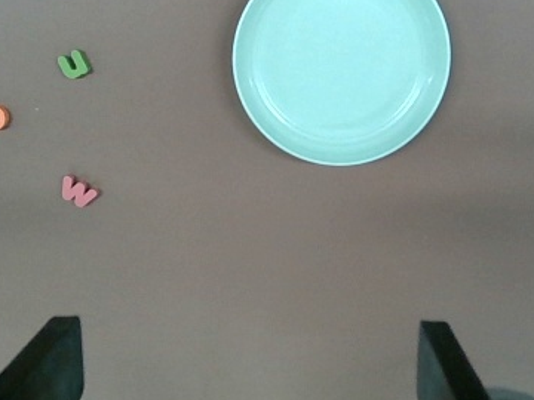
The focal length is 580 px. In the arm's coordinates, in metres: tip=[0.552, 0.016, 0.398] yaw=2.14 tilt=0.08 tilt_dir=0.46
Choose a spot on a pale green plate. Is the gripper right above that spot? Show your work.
Pale green plate: at (340, 58)
Where the gripper would land: (280, 108)
Error right in the picture ~ 0.057 m
Error up in the picture ~ 0.047 m
Picture right, in the arm's axes = (cos(yaw), sin(yaw)) = (cos(2.14), sin(2.14)) = (-0.539, 0.842)
Picture up, in the arm's axes = (-sin(yaw), cos(yaw)) = (-0.842, -0.539)
Move = error right * picture right + error up * picture up = 0.057 * (-0.539, 0.842) + 0.047 * (-0.842, -0.539) = (-0.070, 0.023) m
Target = tip + move = (0.552, 0.016) + (-0.070, 0.023) = (0.482, 0.039) m
Length of the move = sqrt((-0.070)**2 + 0.023**2) = 0.074 m
Lined up (within 0.02 m)? 0.074 >= 0.02, so no
